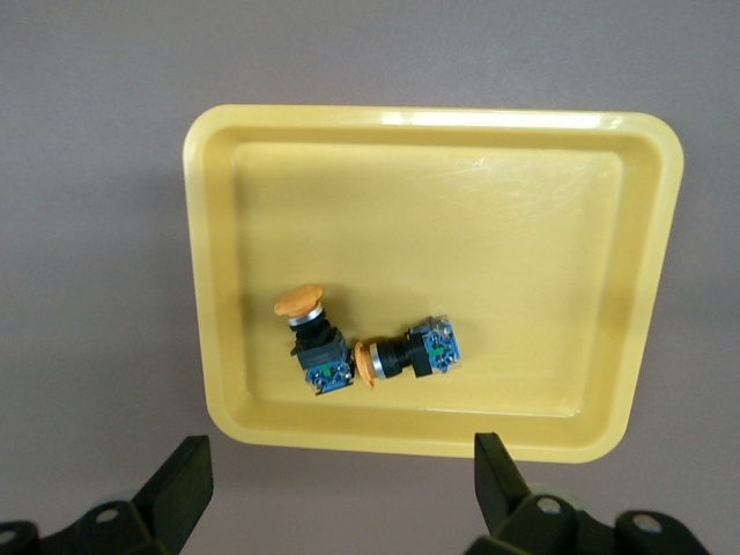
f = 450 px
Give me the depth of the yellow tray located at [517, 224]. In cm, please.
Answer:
~32.9 centimeters.
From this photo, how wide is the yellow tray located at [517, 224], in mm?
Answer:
~329 millimeters.
